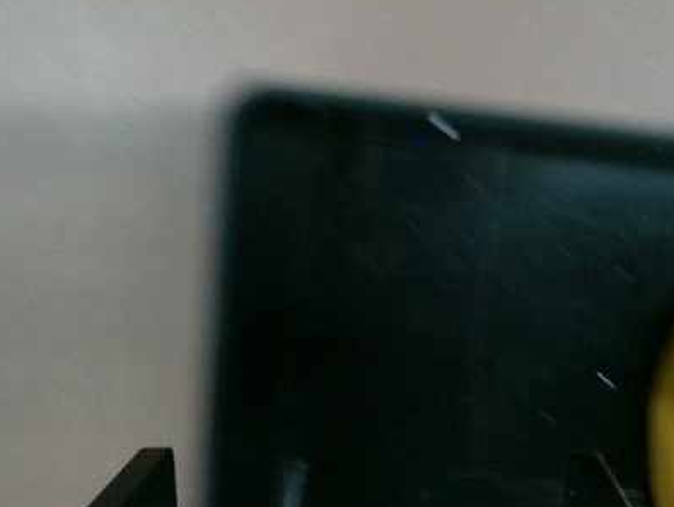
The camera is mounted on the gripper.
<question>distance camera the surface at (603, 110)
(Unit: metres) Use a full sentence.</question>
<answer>The depth of the surface at (603, 110) is 0.275 metres.</answer>
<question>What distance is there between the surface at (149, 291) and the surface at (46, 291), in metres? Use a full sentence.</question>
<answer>The Euclidean distance from the surface at (149, 291) to the surface at (46, 291) measures 0.050 metres.</answer>
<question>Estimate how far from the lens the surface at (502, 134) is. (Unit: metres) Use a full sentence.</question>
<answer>Relative to the camera, the surface at (502, 134) sits at a depth of 0.283 metres.</answer>
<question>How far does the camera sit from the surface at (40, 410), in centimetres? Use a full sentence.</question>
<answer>The range from the camera to the surface at (40, 410) is 34.6 centimetres.</answer>
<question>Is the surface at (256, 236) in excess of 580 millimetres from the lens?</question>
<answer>no</answer>
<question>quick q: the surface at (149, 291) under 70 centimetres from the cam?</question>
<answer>yes</answer>
